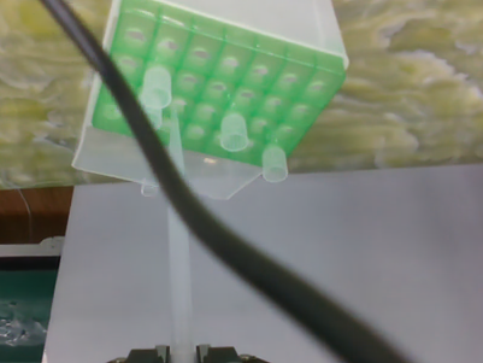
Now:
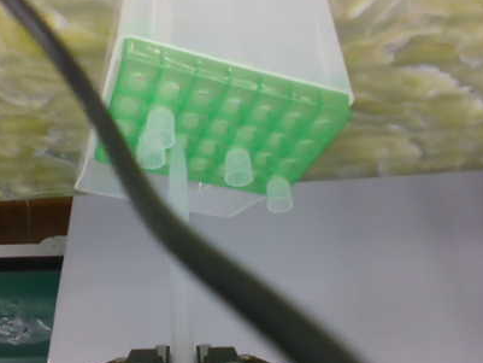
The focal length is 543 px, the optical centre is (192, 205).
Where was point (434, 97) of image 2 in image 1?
[430, 84]
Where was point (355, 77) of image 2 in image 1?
[352, 59]
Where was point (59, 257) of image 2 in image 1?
[57, 257]
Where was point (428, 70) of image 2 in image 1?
[424, 56]
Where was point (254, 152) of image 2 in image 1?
[250, 118]
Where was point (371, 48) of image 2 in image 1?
[368, 32]
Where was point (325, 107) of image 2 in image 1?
[321, 68]
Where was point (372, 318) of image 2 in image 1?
[371, 314]
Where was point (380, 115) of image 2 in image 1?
[377, 102]
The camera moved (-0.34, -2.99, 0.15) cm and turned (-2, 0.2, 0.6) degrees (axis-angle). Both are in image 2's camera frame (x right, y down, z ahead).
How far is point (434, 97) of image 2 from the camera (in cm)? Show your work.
In image 1: (430, 84)
Lens distortion: small
Without the rotation = (430, 84) rotated by (2, -0.2, -0.6) degrees = (428, 62)
Shift in y = 62 - 97 = -35 px
Pixels from centre = 62 - 205 = -143 px
Depth = (focal length × move down - pixels from centre × move ahead) / shift = (543 × (-2.99) - (-143) × 0.15) / (-35) = (-1623.57 - (-21.45)) / (-35) = -1602.12 / (-35) = 45.8 cm
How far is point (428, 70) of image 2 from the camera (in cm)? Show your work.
In image 1: (424, 56)
Lens distortion: small
Without the rotation = (424, 56) rotated by (2, -0.2, -0.6) degrees = (422, 33)
Shift in y = 33 - 70 = -37 px
Pixels from centre = 33 - 205 = -172 px
Depth = (focal length × move down - pixels from centre × move ahead) / shift = (543 × (-2.99) - (-172) × 0.15) / (-37) = (-1623.57 - (-25.8)) / (-37) = -1597.77 / (-37) = 43.2 cm
